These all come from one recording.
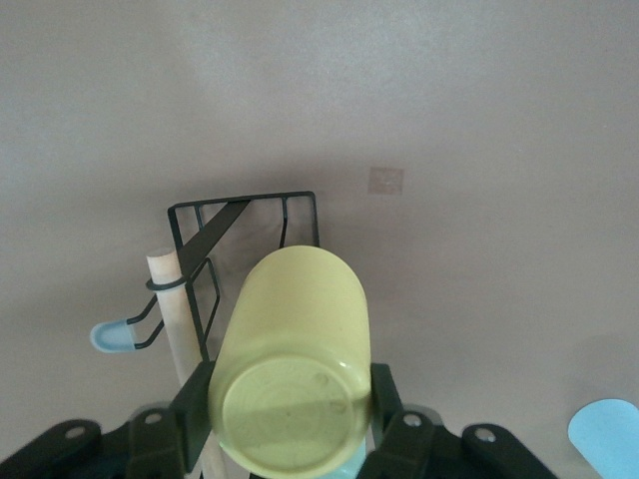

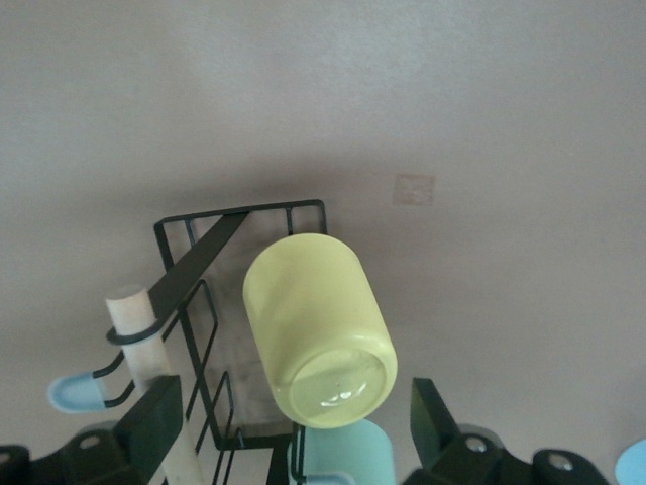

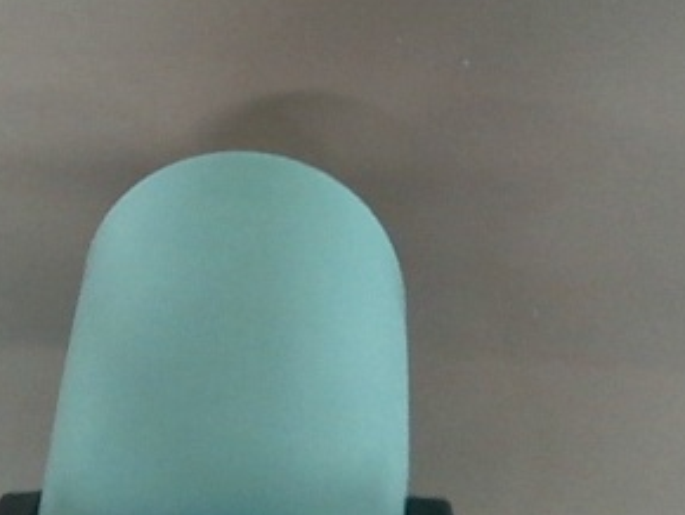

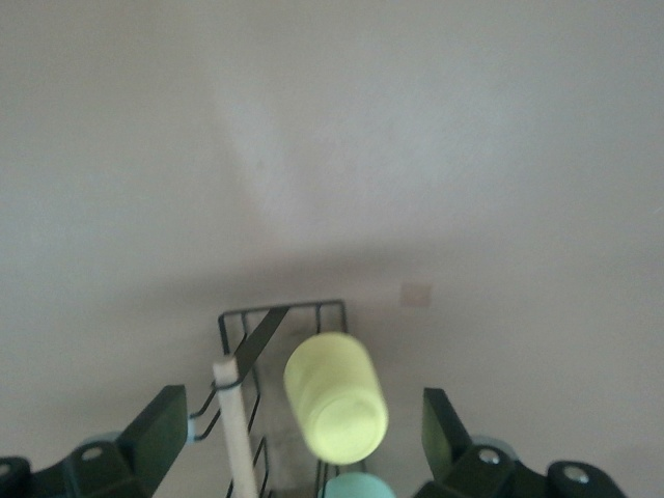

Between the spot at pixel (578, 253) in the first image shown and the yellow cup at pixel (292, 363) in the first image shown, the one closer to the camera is the yellow cup at pixel (292, 363) in the first image shown.
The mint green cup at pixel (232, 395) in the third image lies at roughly 5.2in from the camera.
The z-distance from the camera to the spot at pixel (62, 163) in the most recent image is 16.4in.
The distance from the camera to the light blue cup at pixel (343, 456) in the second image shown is 9.5in.
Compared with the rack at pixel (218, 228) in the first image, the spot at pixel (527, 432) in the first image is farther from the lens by 5.8in.
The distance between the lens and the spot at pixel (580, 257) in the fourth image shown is 15.2in.
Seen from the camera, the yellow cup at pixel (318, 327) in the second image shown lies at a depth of 6.9in.
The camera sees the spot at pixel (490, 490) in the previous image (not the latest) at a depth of 11.8in.
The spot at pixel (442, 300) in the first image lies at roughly 14.7in from the camera.
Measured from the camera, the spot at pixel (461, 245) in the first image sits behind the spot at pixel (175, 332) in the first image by 6.5in.
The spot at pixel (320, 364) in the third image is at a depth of 5.5in.
